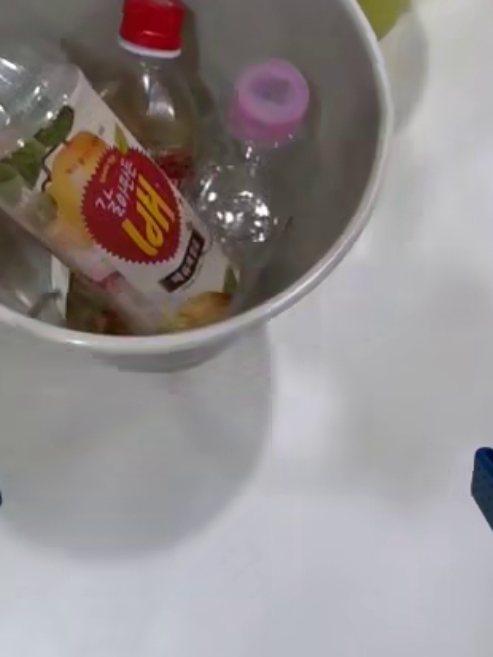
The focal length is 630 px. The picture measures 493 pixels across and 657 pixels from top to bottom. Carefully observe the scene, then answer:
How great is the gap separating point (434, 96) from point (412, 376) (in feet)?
0.781

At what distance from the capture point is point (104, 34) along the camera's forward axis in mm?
316

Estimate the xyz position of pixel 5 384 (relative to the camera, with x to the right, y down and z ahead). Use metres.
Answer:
(-0.166, 0.038, 0.432)

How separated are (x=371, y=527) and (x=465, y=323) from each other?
16.5 centimetres

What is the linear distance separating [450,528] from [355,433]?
92mm

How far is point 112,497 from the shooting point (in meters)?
0.422

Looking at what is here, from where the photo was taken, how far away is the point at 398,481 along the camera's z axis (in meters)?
0.444

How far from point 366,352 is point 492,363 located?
0.315 feet

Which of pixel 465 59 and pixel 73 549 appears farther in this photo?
pixel 465 59

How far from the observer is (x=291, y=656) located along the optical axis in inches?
16.22

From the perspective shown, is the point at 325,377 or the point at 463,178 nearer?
the point at 325,377

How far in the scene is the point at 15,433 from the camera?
1.395 feet

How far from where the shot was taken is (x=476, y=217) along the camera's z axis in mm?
493

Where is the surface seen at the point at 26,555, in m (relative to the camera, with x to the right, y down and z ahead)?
(-0.142, 0.147, 0.409)

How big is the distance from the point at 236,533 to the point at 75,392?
0.146 metres

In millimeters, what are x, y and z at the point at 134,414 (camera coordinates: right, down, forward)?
(-78, 59, 435)

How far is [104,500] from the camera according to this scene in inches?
16.58

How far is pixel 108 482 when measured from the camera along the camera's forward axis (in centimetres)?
42.4

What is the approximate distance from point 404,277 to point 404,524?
0.178 metres

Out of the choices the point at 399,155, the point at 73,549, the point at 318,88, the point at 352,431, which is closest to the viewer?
the point at 318,88

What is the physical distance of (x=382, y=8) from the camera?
474 mm

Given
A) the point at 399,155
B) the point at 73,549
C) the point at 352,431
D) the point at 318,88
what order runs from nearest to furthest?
the point at 318,88 → the point at 73,549 → the point at 352,431 → the point at 399,155

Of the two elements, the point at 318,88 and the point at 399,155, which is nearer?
the point at 318,88
